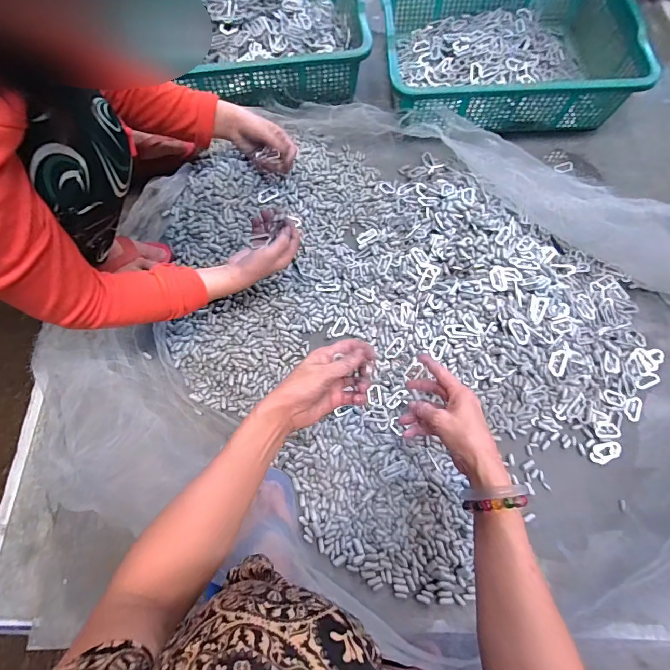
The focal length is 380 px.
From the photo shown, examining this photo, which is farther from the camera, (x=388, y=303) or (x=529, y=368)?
(x=388, y=303)

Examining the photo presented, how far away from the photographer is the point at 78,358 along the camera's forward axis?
60.0 cm

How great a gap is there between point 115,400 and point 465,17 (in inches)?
40.79

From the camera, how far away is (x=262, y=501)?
1.669 feet

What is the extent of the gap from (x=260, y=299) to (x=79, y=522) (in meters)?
0.415

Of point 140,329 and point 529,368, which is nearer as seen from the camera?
point 529,368

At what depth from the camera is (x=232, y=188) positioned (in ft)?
2.142

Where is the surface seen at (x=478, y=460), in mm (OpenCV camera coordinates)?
(141, 122, 378)

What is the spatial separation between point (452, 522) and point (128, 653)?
41.4 centimetres

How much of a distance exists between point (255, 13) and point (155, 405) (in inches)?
30.05

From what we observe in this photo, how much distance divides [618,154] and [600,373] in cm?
47.4

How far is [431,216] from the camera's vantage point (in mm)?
648

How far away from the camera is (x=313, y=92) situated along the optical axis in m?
0.763

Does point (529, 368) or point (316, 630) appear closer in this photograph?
point (316, 630)

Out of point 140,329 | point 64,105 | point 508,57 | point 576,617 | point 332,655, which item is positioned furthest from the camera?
point 508,57

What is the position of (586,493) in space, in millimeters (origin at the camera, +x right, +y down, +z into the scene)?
(358, 226, 555)

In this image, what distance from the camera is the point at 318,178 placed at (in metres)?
0.711

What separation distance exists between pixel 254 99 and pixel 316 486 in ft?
2.447

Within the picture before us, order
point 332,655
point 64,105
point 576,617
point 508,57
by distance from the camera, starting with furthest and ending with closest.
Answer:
point 508,57 > point 576,617 > point 64,105 > point 332,655

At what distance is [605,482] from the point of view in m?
0.557

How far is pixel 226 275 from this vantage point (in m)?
0.540

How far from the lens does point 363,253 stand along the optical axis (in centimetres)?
68.2

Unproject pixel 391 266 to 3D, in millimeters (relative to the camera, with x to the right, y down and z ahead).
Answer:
(95, -118, 642)
